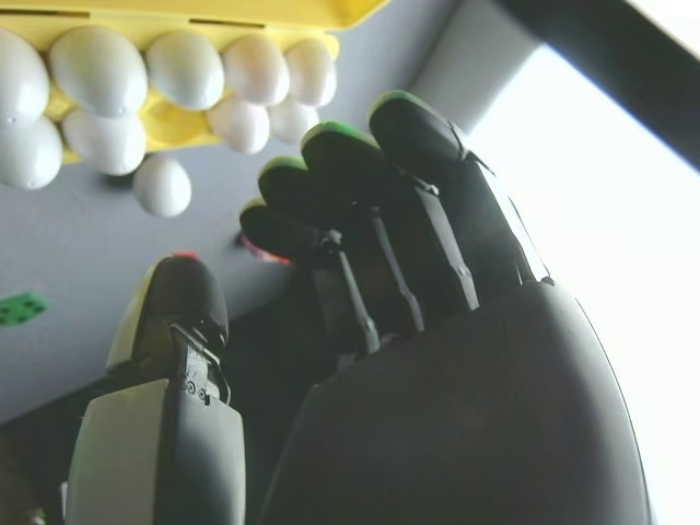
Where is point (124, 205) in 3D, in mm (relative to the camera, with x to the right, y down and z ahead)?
(-207, -57, 296)

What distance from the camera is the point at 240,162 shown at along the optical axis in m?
0.335

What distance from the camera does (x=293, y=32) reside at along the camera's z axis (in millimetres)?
213

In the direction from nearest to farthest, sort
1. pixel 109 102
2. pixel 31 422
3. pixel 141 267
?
pixel 109 102 → pixel 141 267 → pixel 31 422

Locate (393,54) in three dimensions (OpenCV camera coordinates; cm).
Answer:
(2.1, -20.3, 32.8)

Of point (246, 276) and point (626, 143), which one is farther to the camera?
point (246, 276)

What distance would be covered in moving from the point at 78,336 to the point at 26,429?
258mm

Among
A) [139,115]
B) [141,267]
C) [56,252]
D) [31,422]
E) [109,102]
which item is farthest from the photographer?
[31,422]

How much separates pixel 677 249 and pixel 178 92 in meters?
0.418

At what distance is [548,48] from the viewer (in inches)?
11.98

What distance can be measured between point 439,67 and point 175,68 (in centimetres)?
27.7

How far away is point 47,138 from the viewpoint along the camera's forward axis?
0.551ft

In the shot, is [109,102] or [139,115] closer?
[109,102]

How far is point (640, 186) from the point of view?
0.317m

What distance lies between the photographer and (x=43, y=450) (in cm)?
54.1

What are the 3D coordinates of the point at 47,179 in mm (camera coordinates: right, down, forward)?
(-162, -47, 174)

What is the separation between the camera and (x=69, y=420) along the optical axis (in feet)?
1.869

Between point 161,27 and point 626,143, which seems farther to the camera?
point 626,143

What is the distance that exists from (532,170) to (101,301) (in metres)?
0.500

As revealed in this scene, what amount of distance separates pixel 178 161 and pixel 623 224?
0.413 m

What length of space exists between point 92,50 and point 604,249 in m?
0.438

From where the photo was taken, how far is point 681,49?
0.794ft

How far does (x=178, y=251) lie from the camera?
1.344 ft
